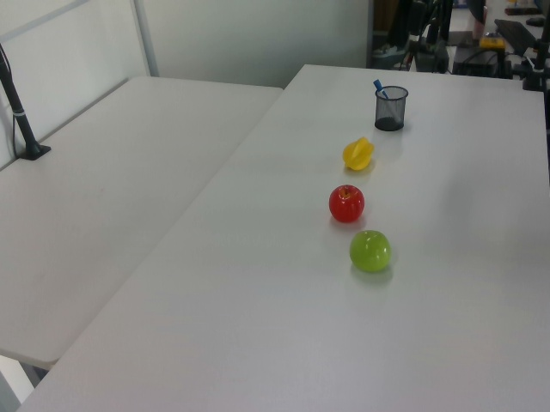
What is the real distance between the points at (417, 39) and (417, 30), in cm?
2.9
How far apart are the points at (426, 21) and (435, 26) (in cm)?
9.0
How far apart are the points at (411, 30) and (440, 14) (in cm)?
9.8
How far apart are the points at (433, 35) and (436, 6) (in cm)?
9.7
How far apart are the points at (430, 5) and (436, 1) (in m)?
0.029
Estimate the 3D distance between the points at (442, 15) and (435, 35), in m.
0.050
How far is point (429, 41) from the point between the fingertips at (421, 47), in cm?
4.4
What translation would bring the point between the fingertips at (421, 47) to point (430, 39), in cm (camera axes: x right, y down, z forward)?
2.6, -2.5, 2.6
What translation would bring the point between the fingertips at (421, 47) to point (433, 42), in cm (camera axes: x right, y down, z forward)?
3.3, -1.9, 2.4
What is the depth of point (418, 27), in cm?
104.4
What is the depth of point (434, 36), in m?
1.148
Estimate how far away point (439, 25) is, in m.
1.132
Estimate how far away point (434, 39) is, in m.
1.150
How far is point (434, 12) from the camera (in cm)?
106.2
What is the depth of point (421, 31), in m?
1.062
